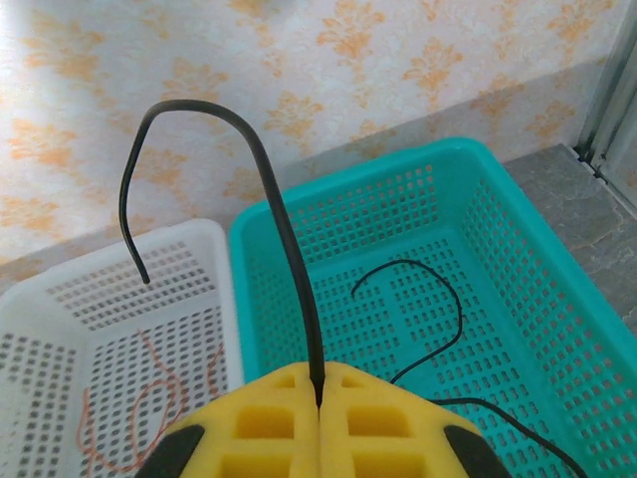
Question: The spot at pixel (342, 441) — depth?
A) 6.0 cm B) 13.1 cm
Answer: A)

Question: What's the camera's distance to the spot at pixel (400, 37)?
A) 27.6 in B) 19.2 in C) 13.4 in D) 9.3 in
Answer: C)

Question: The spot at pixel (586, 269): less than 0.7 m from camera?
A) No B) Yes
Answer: B)

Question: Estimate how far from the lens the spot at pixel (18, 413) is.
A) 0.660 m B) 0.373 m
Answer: B)

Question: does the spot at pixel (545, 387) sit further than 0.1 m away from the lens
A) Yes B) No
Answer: A)

